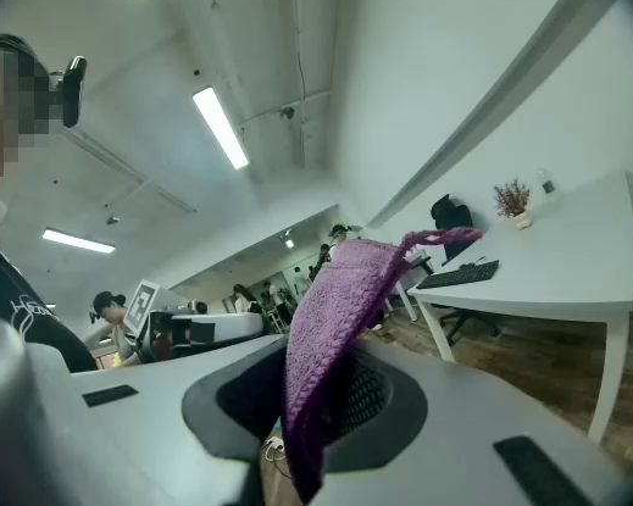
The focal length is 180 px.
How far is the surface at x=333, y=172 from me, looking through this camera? 3.38 m
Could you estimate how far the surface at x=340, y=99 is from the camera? 1.86 m
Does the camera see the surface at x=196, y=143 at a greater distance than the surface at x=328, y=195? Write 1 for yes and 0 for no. 0
